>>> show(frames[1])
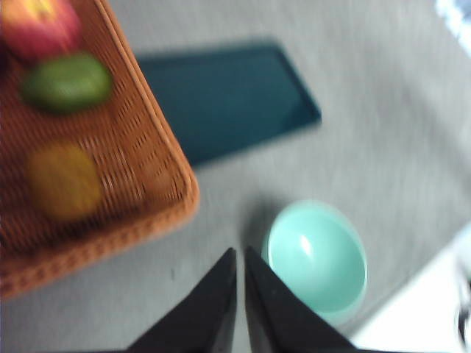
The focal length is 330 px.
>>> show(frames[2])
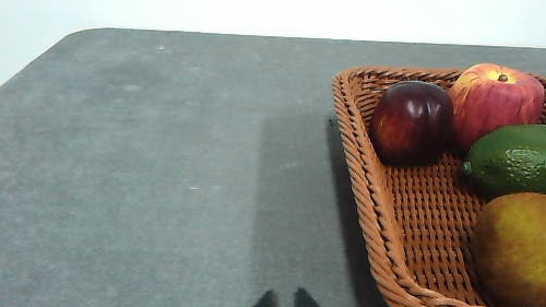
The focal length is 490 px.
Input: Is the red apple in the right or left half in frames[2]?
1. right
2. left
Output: 1
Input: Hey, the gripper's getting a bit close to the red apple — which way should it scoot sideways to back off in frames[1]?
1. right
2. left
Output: 1
